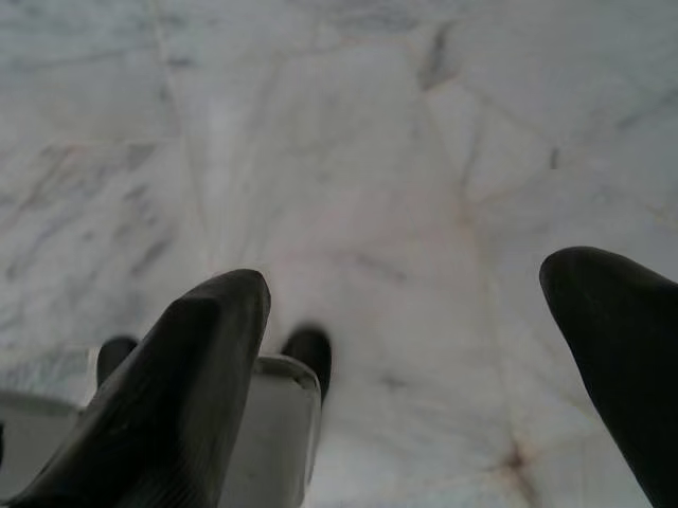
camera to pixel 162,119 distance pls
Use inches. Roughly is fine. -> Estimated at 26 inches.
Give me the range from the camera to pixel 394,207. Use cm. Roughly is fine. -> I'd estimate 66 centimetres.
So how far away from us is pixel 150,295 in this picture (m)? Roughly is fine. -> I'd say 0.64 metres.
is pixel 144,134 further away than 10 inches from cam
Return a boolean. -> true
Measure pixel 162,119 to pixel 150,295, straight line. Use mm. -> They're about 272 millimetres apart.
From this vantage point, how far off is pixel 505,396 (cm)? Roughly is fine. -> Maybe 63 centimetres.
